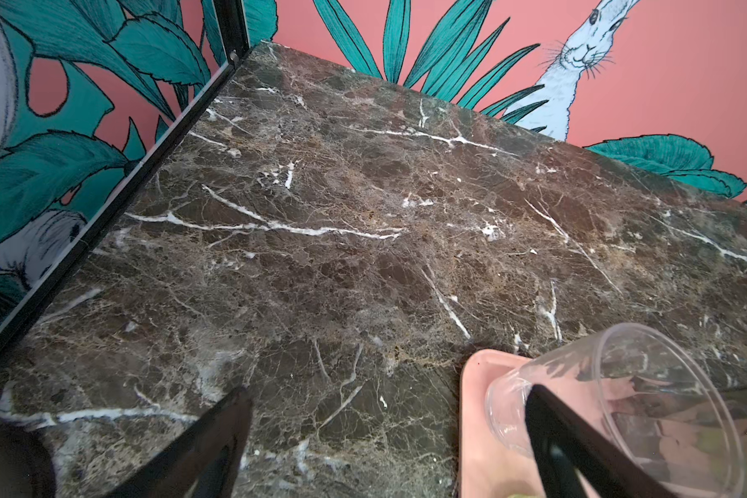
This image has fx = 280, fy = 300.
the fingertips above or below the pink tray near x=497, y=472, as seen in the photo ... above
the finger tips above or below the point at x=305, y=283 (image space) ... below
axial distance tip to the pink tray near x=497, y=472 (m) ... 0.07
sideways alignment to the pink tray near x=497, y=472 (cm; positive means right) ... +10
